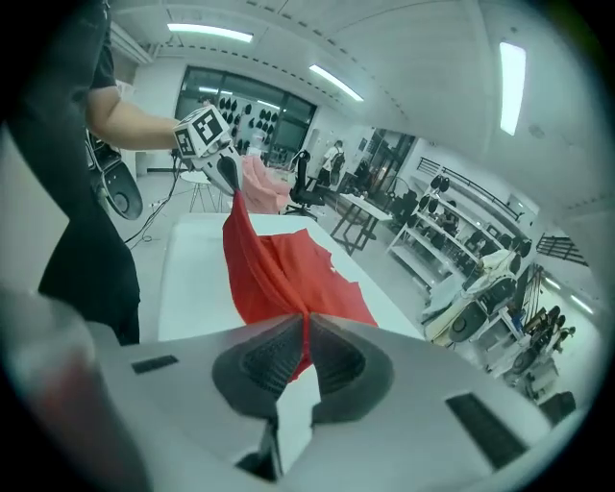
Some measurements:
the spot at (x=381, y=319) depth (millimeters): 370
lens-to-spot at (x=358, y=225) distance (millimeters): 3493
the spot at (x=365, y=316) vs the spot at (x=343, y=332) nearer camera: spot at (x=343, y=332)
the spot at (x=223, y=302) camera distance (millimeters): 265
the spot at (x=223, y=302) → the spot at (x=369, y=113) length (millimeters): 4751
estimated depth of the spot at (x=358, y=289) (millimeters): 414
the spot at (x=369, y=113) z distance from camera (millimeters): 2862
